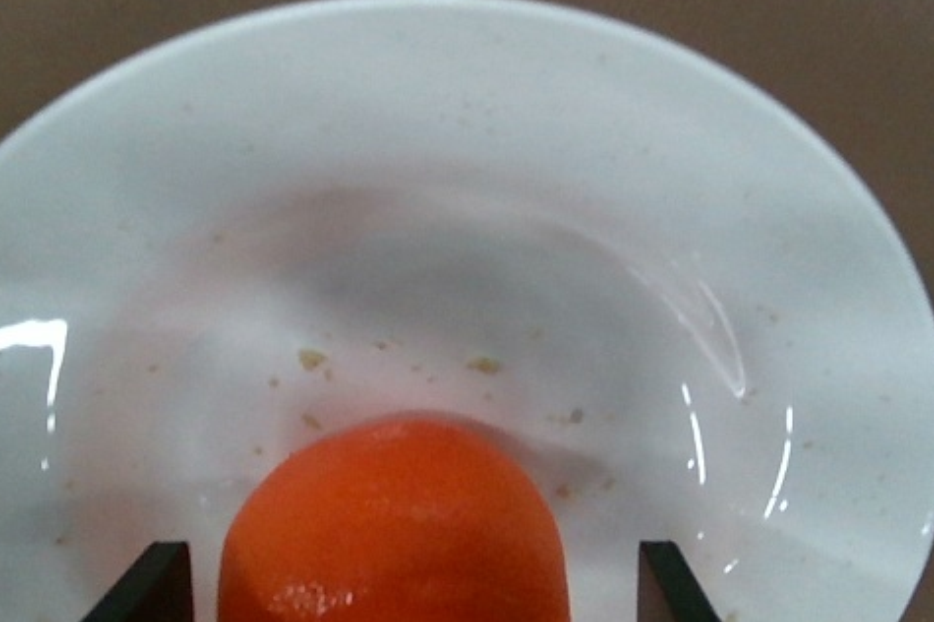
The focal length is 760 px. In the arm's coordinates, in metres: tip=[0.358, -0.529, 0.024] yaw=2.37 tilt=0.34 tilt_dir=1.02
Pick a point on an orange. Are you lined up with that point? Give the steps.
Orange: pixel (394, 573)
Where the gripper would land: (416, 558)
Gap right in the image ~ -0.004 m
Gap up in the image ~ 0.023 m
Image right, in the arm's axes = (cos(yaw), sin(yaw)) = (cos(2.37), sin(2.37)) = (-0.717, 0.697)
Image up, in the arm's axes = (-sin(yaw), cos(yaw)) = (-0.697, -0.717)
Move = gap right * image right + gap up * image up = -0.004 * (-0.717, 0.697) + 0.023 * (-0.697, -0.717) = (-0.013, -0.019) m
Target = tip + move = (0.358, -0.529) + (-0.013, -0.019) = (0.345, -0.548) m
Distance to move = sqrt((-0.013)**2 + (-0.019)**2) = 0.023 m
Lined up (within 0.02 m)? 0.023 >= 0.02, so no
